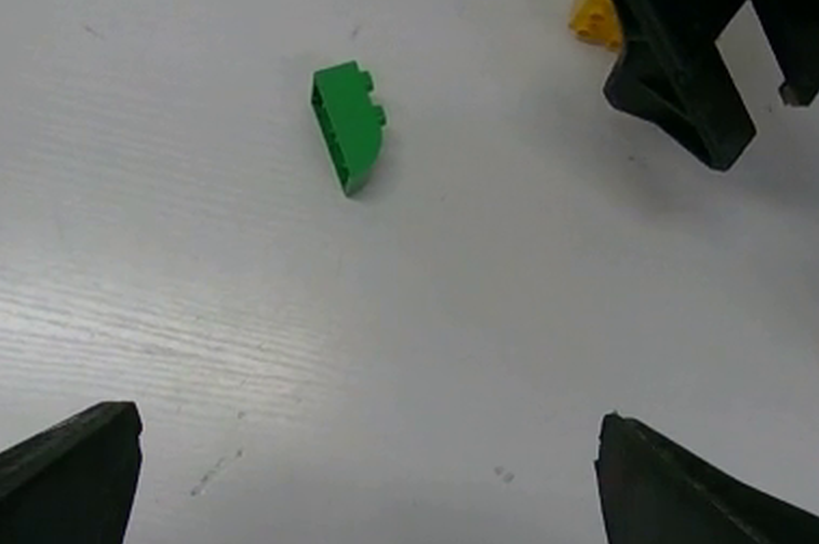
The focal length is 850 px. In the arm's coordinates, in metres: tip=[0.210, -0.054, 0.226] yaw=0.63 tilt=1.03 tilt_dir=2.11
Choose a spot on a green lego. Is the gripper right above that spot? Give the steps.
Green lego: pixel (351, 121)
Where the gripper would land: (305, 446)
Offset right in the image: about 0.013 m
Offset up in the image: about 0.133 m
Image right, in the arm's axes = (cos(yaw), sin(yaw)) = (cos(0.63), sin(0.63)) = (0.808, 0.589)
Image up, in the arm's axes = (-sin(yaw), cos(yaw)) = (-0.589, 0.808)
Move = offset right * image right + offset up * image up = 0.013 * (0.808, 0.589) + 0.133 * (-0.589, 0.808) = (-0.068, 0.115) m
Goal = tip + move = (0.210, -0.054) + (-0.068, 0.115) = (0.142, 0.061) m
Distance to move = sqrt((-0.068)^2 + 0.115^2) = 0.134 m
Lined up (within 0.02 m)? 0.134 >= 0.02, so no
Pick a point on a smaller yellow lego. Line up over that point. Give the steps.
Smaller yellow lego: pixel (597, 26)
Where the gripper would land: (305, 446)
Offset right in the image: about 0.129 m
Offset up in the image: about 0.196 m
Image right, in the arm's axes = (cos(yaw), sin(yaw)) = (cos(0.63), sin(0.63)) = (0.808, 0.589)
Image up, in the arm's axes = (-sin(yaw), cos(yaw)) = (-0.589, 0.808)
Move = offset right * image right + offset up * image up = 0.129 * (0.808, 0.589) + 0.196 * (-0.589, 0.808) = (-0.011, 0.234) m
Goal = tip + move = (0.210, -0.054) + (-0.011, 0.234) = (0.199, 0.180) m
Distance to move = sqrt((-0.011)^2 + 0.234^2) = 0.234 m
Already lined up (within 0.02 m)? 0.234 >= 0.02, so no
